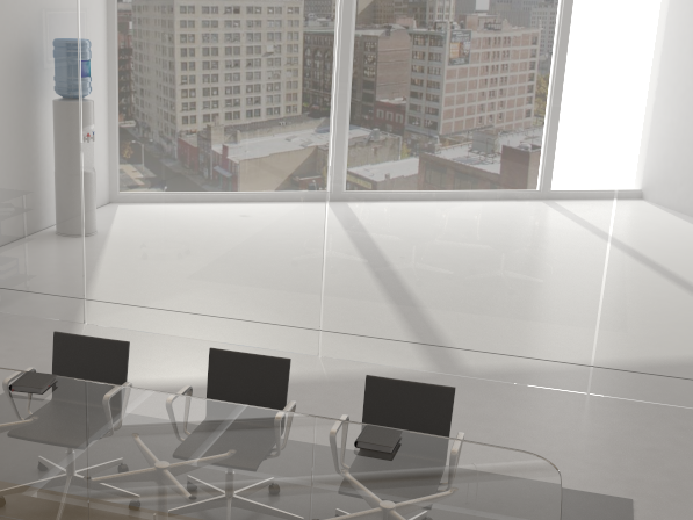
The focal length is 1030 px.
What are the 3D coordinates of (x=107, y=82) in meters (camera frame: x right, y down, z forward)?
(-1.71, -1.26, 7.32)

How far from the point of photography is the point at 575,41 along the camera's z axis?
6.53m

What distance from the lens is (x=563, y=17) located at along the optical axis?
6.51 meters

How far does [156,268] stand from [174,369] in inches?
36.8

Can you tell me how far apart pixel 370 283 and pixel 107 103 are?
2286 mm

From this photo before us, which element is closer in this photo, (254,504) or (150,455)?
(254,504)

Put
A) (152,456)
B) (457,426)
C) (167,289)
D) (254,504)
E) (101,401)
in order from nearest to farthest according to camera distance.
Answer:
(254,504)
(152,456)
(101,401)
(457,426)
(167,289)

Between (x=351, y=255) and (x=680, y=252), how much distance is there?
7.01 ft

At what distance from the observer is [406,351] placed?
725 cm

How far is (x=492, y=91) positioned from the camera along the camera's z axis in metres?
6.71

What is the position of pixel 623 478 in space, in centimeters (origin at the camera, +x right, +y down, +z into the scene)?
(154, 122, 577)

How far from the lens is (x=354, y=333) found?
7313 mm

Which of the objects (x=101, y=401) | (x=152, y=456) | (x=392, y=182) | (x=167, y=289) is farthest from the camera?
(x=167, y=289)

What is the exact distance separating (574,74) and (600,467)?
7.93 ft

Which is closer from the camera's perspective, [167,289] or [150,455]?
[150,455]

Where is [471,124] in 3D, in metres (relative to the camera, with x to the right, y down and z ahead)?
(0.80, -0.87, 6.79)

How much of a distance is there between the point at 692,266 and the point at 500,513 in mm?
3441

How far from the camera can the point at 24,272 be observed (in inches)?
309

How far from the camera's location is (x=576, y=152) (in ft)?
21.9

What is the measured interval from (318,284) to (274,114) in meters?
1.23

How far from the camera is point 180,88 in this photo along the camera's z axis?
721 cm

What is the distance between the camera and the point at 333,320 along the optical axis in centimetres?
733

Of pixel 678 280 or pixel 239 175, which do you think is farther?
pixel 239 175
